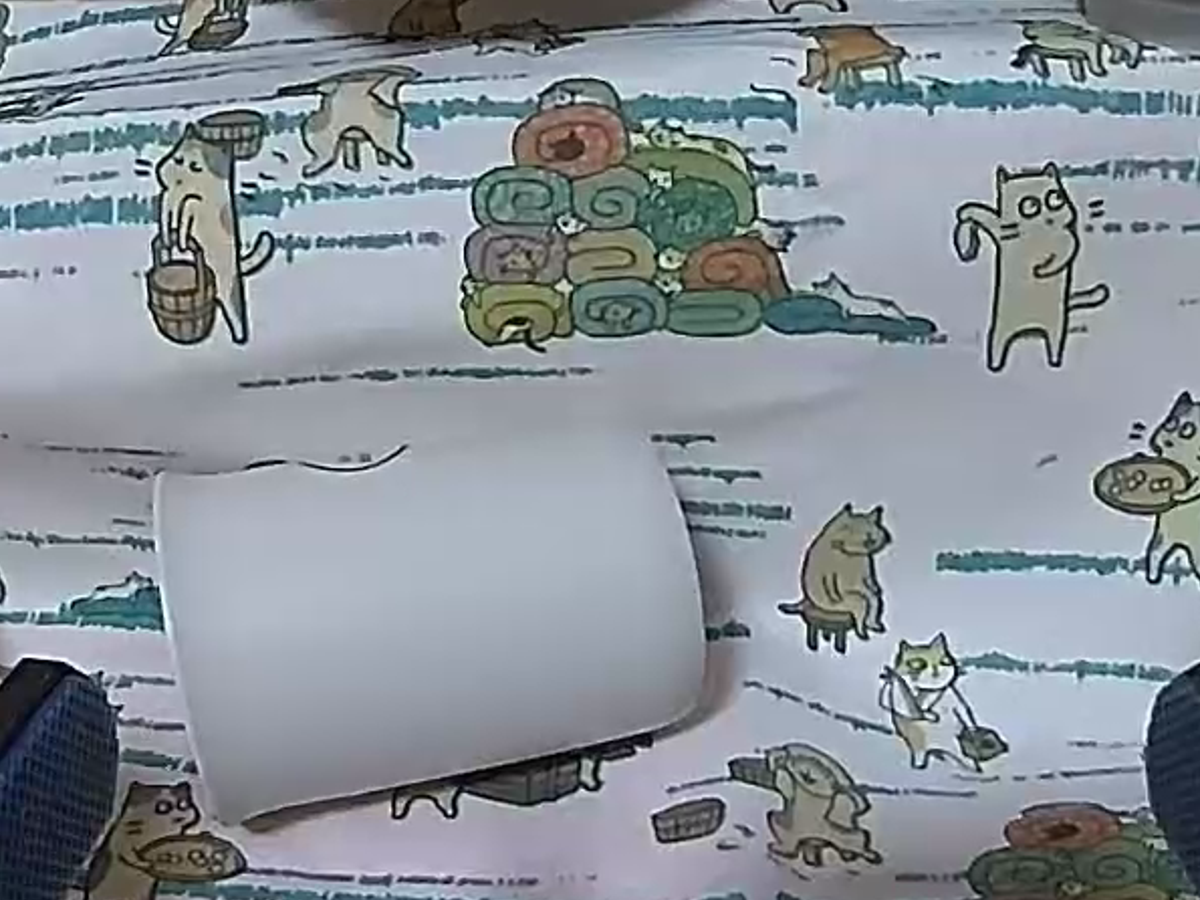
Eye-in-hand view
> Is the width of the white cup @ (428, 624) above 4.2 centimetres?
yep
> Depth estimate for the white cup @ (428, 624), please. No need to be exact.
~24 centimetres
